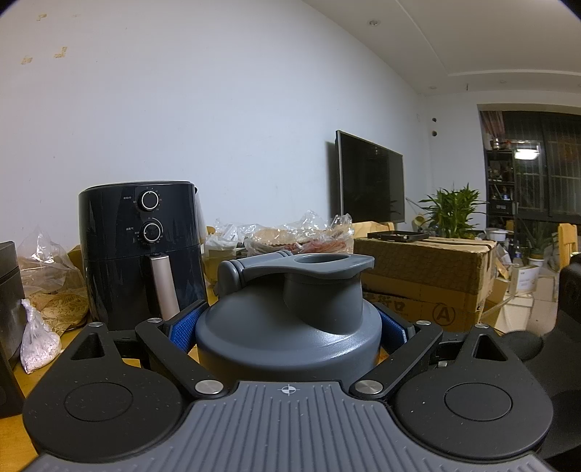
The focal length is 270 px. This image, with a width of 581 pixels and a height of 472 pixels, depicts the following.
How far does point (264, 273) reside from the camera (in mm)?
114

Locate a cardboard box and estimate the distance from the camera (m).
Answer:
(425, 269), 0.373 m

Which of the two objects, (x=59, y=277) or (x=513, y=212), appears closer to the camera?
(x=59, y=277)

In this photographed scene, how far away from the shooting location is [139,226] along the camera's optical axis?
42.9 centimetres

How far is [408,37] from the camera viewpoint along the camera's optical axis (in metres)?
1.636

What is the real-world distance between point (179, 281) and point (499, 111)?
380.7 centimetres

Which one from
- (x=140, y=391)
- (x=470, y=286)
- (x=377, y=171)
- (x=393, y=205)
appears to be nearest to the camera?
(x=140, y=391)

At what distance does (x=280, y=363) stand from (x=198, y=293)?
50.9cm

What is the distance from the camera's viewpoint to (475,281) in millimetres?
308

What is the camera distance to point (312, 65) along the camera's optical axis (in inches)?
53.69

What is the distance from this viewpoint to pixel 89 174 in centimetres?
68.1

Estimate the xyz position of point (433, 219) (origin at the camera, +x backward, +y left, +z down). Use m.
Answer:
(-1.900, -1.142, -0.200)

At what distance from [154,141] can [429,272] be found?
3.040 feet

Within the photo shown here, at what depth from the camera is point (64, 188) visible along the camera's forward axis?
620 mm

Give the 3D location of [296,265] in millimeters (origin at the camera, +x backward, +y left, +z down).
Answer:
(-106, -3, 8)

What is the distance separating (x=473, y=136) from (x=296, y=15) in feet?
8.118

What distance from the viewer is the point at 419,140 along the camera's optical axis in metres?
2.620

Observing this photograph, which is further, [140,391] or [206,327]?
[206,327]
